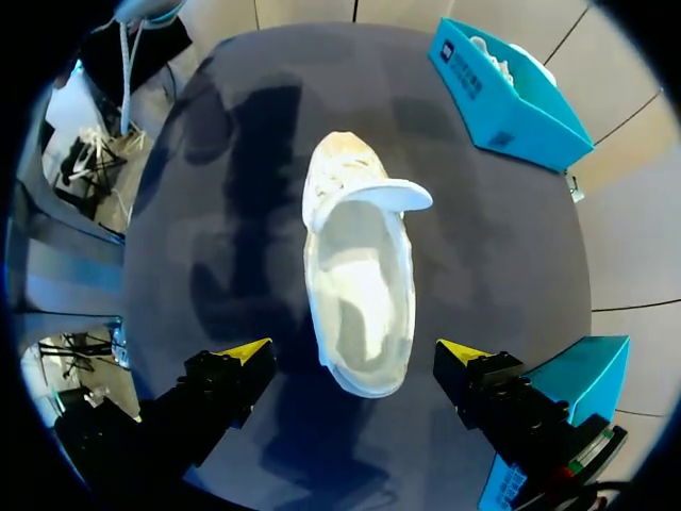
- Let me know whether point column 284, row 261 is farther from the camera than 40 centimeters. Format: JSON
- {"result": false}
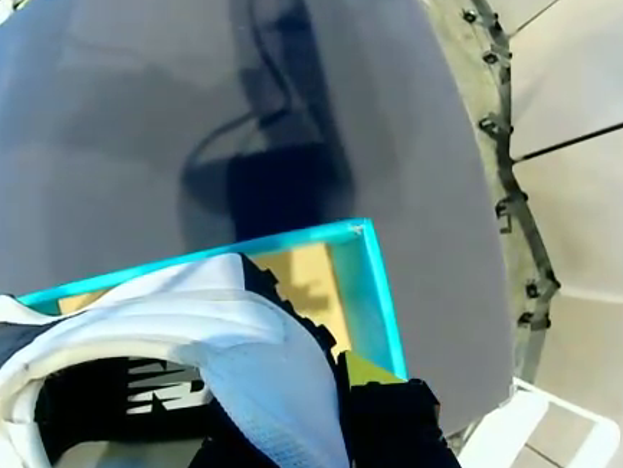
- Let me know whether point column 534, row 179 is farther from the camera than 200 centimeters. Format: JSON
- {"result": false}
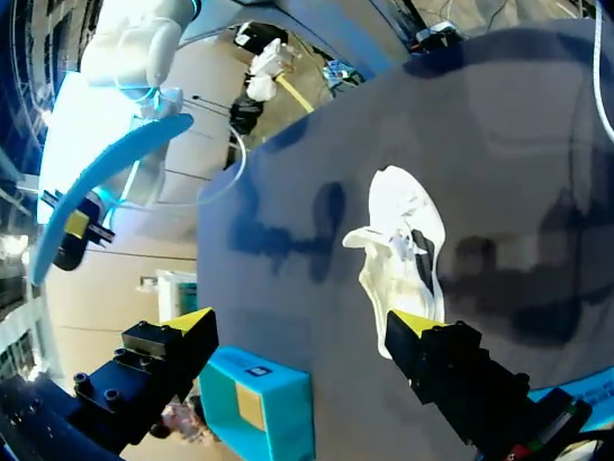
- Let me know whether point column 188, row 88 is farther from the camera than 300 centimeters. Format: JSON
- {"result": false}
